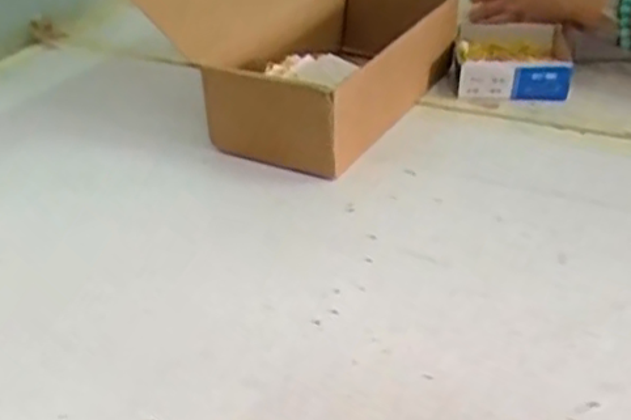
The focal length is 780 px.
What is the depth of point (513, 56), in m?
0.720
